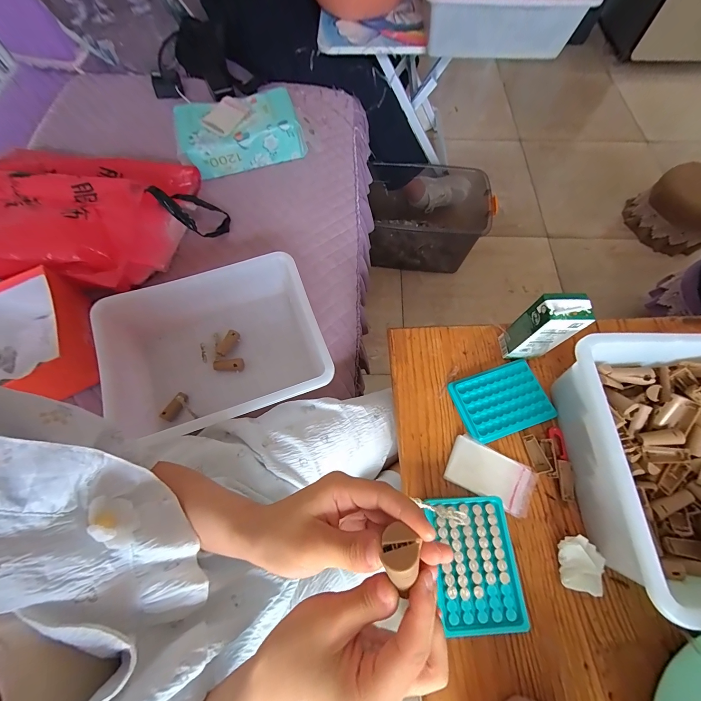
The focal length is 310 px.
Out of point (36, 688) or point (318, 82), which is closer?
point (36, 688)

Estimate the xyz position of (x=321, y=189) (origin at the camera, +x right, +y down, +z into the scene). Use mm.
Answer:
(-70, -393, 760)

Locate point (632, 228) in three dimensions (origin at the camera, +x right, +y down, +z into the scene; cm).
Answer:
(117.2, -50.6, 129.6)

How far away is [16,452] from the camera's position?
0.631ft

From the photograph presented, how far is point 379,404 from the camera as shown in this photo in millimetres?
510

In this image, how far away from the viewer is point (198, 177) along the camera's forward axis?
2.356 ft

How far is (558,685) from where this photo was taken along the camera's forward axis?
341 mm

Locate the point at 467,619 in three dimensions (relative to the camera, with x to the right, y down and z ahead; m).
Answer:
(0.127, 0.293, 0.339)

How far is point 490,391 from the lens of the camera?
46.1 centimetres

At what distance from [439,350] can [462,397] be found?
0.086 metres

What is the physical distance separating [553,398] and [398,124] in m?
1.074

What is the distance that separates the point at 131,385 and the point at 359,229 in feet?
1.959

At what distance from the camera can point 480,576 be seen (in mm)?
351

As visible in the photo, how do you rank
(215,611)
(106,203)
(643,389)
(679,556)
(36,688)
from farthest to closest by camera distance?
(106,203), (643,389), (679,556), (215,611), (36,688)

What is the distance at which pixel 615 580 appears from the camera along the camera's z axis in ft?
1.241

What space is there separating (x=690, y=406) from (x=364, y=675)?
0.488 m

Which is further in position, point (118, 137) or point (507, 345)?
point (118, 137)

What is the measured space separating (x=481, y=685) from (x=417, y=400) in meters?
0.321

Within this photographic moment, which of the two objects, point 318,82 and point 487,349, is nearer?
point 487,349

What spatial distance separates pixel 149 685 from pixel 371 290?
3.662 feet

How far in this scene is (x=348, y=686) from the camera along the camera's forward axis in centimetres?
16.1

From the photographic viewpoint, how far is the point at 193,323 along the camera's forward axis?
1.923 feet

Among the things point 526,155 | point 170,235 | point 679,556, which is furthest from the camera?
point 526,155
